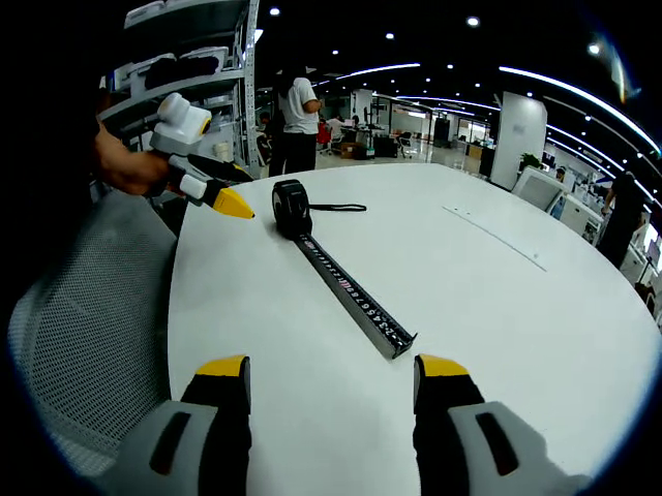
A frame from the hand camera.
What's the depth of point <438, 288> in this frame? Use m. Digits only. 0.258
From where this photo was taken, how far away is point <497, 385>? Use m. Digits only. 0.141
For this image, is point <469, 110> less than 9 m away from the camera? Yes.
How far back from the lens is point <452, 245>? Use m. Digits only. 0.345
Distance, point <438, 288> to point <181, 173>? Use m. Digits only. 0.350
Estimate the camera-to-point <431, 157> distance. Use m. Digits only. 4.605
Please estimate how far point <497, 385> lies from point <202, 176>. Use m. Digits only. 0.391
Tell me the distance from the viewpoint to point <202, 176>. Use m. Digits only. 0.211
